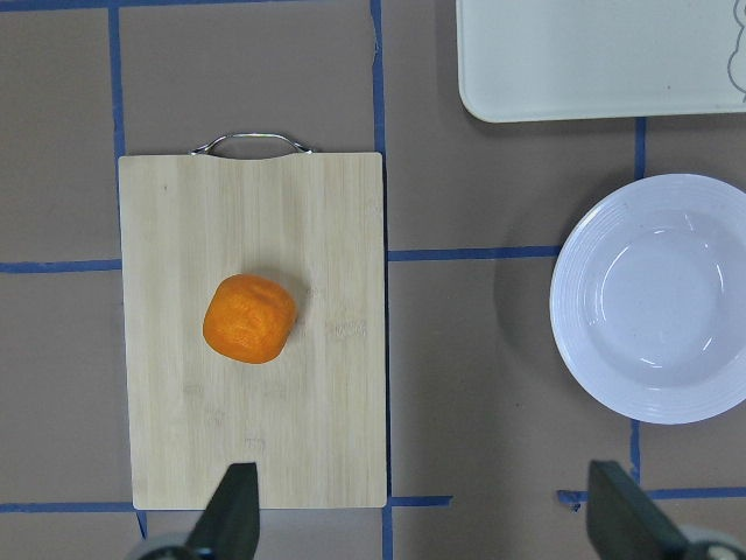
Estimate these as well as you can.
Question: Distance and direction, both horizontal and vertical, from the gripper's aim to the white round plate at (648, 296)?
A: right 24cm, then up 0cm
B: left 24cm, then up 0cm
Answer: A

Question: In the gripper frame, what is the left/right and up/down move toward the orange at (252, 312)?
A: left 11cm, then up 0cm
B: right 11cm, then up 0cm
Answer: A

Question: What's the along-axis gap between the gripper tips and the orange at (252, 312)?
A: 28cm
B: 107cm
C: 54cm
Answer: A

